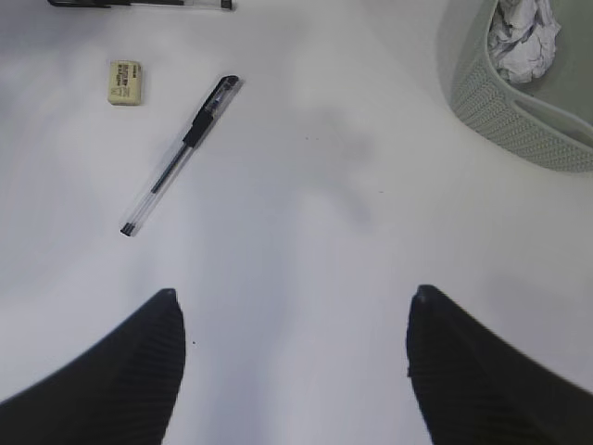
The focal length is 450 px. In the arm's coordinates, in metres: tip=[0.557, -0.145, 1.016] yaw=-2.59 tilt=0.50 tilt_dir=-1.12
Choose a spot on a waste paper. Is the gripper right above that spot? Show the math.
Waste paper: pixel (524, 25)
Spot straight below the gripper: (271, 260)
Gap right in the image ≈ 0.187 m
Gap up in the image ≈ 0.173 m
Image right, in the arm's axes = (cos(yaw), sin(yaw)) = (cos(-2.59), sin(-2.59)) = (-0.852, -0.524)
Image up, in the arm's axes = (-sin(yaw), cos(yaw)) = (0.524, -0.852)
Move = gap right × image right + gap up × image up = 0.187 × (-0.852, -0.524) + 0.173 × (0.524, -0.852) = (-0.069, -0.245) m
New position = tip + move = (0.557, -0.145) + (-0.069, -0.245) = (0.488, -0.390) m
Distance to move = √((-0.069)² + (-0.245)²) = 0.255 m
Lined up (within 0.02 m)? 0.255 ≥ 0.02, so no
